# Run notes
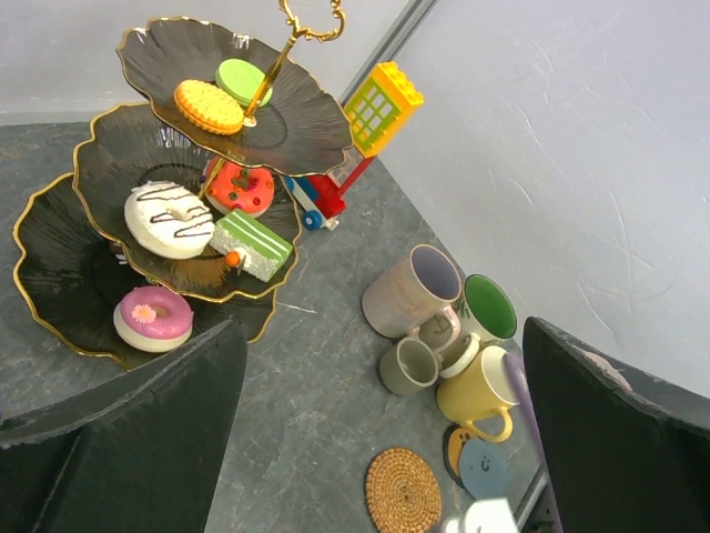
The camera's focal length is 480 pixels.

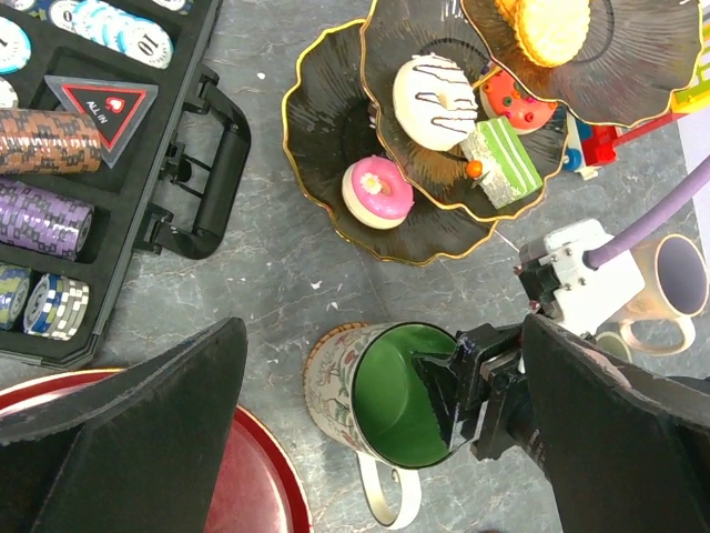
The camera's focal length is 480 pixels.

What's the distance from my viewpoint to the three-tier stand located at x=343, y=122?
approx. 46.7 cm
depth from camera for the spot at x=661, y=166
approx. 67.0 cm
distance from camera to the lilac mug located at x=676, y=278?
approx. 49.1 cm
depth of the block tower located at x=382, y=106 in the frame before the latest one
approx. 57.3 cm
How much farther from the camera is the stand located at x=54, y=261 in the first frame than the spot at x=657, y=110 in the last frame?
19.3 cm
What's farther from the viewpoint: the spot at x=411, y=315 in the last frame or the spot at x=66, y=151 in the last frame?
the spot at x=411, y=315 in the last frame
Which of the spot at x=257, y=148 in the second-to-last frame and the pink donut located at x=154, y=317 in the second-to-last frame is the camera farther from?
the pink donut located at x=154, y=317 in the second-to-last frame
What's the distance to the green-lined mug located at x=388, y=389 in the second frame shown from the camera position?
approx. 42.8 cm
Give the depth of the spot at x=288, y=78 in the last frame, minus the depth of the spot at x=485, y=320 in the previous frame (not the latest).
-21.3 cm
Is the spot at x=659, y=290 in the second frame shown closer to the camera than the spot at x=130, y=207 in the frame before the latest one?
no
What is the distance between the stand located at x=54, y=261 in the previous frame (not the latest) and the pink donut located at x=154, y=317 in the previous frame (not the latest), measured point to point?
approx. 10.1 cm
